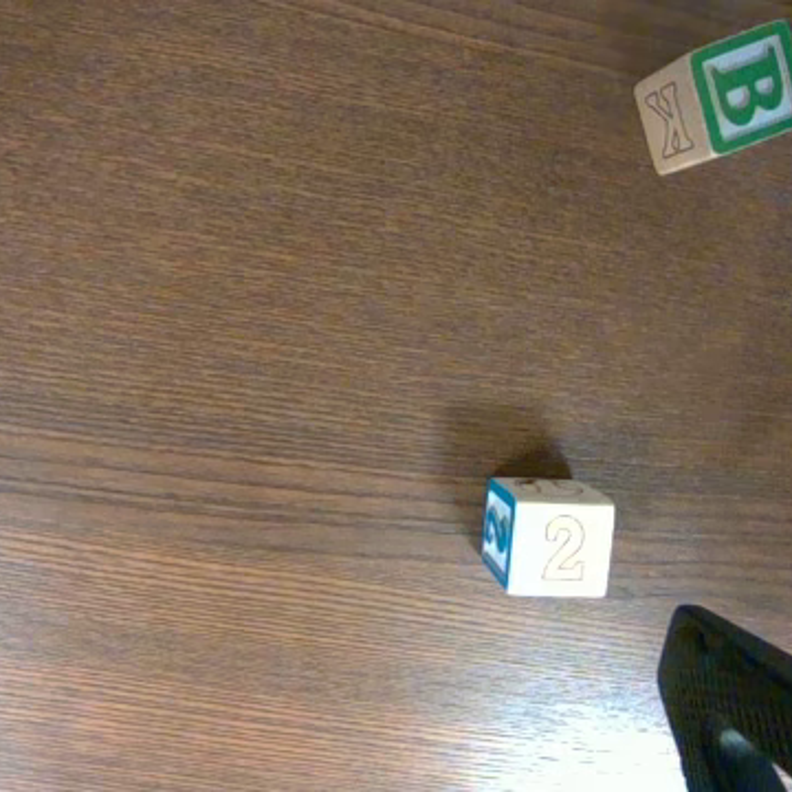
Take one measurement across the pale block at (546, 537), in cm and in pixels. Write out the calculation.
Actual size: about 3.9 cm
Edge pixels: (482, 535), (610, 540)
Apparent size = sqrt((610 - 482)^2 + (540 - 535)^2) = 128 px
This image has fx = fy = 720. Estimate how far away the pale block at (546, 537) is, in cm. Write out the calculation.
Distance from the camera = focal length * actual size / apparent size = 720 * 3.9 / 128 = 21.9 cm
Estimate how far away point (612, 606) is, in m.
0.25
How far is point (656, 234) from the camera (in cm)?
23.2
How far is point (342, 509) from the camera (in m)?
0.24
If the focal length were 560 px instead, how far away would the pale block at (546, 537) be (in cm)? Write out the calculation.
Distance from the camera = focal length * actual size / apparent size = 560 * 3.9 / 128 = 17.1 cm
